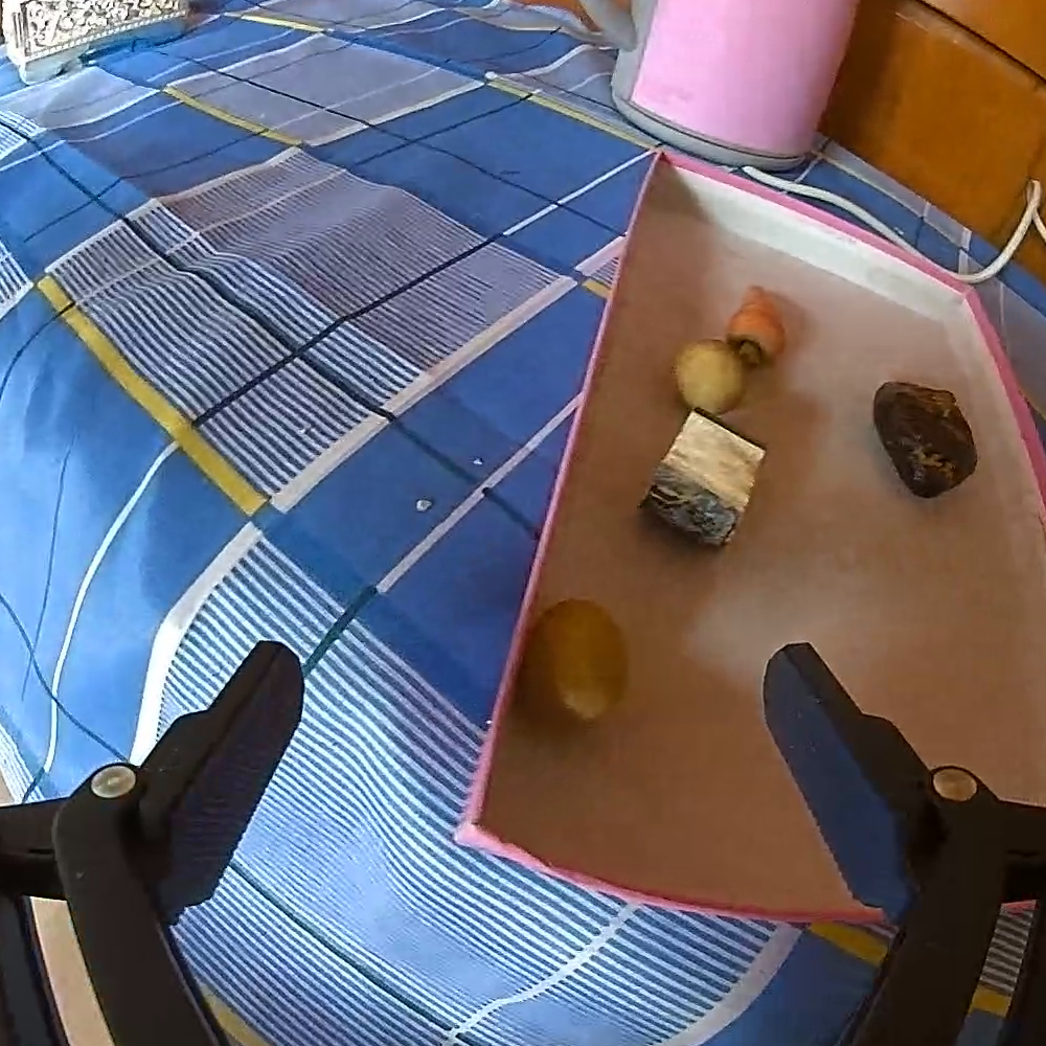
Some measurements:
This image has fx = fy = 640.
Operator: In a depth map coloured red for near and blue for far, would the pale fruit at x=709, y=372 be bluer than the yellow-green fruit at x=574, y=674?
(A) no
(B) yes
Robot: B
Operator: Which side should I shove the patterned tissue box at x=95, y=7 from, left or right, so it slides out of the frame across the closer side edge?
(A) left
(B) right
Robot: B
